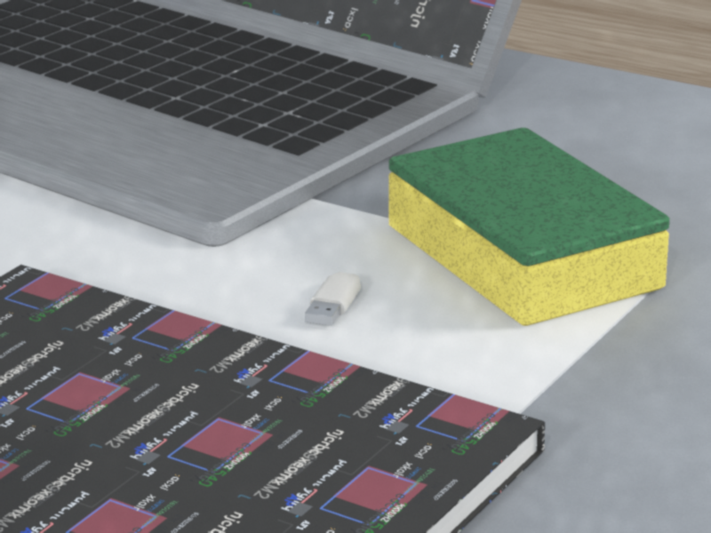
[request] For this image, is the sponge located at [528, 225] less than 70 inches away from the camera?
(a) No (b) Yes
[reply] b
[request] i need the depth for the laptop located at [231, 99]
(a) 154.1 inches (b) 289.3 inches (c) 82.0 inches (d) 43.7 inches
[reply] d
[request] please estimate depth for the plug located at [332, 298]
(a) 36.5 inches (b) 20.1 inches
[reply] a
